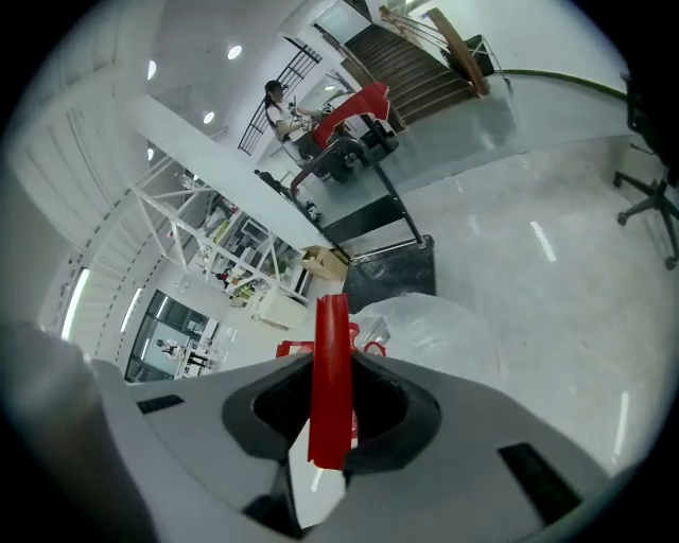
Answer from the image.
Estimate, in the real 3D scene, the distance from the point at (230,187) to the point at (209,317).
5.45 m
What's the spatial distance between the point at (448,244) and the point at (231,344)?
4.05 m
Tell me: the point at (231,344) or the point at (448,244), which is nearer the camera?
the point at (448,244)
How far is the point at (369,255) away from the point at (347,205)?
0.80 m
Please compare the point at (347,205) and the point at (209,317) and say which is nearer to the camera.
the point at (347,205)
